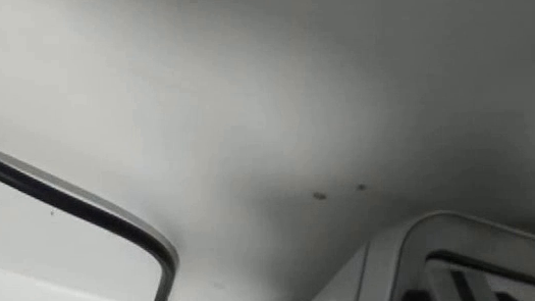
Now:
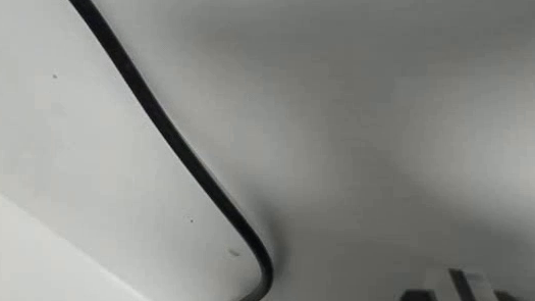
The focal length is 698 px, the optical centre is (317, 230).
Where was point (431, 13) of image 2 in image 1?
out of view
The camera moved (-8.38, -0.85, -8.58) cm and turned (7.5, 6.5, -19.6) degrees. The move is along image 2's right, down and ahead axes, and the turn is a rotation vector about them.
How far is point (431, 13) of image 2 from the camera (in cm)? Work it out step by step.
Match in image 1: out of view, so can't triangulate
Depth by eye ≈ 20.8 cm
